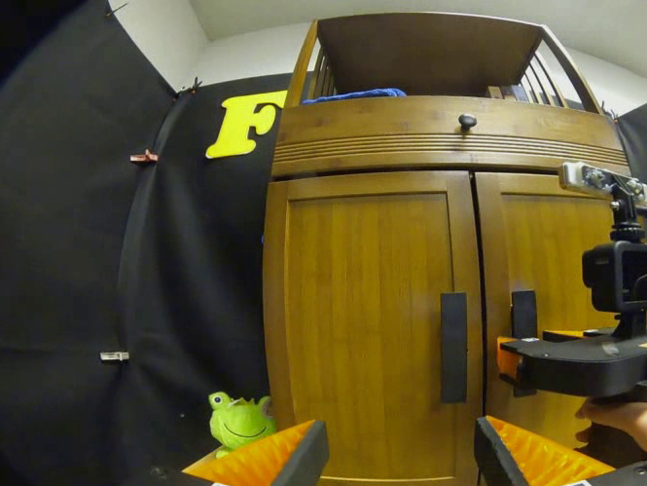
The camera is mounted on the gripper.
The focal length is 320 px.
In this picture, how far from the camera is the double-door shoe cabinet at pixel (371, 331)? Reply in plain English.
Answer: 14.4 in or so.
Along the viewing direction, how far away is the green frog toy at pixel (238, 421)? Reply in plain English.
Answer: Close to 18.2 in.
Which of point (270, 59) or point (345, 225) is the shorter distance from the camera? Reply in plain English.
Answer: Point (345, 225).
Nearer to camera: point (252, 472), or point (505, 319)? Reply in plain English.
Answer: The nearer one is point (252, 472).
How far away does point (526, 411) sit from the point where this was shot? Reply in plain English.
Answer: 11.5 in from the camera.
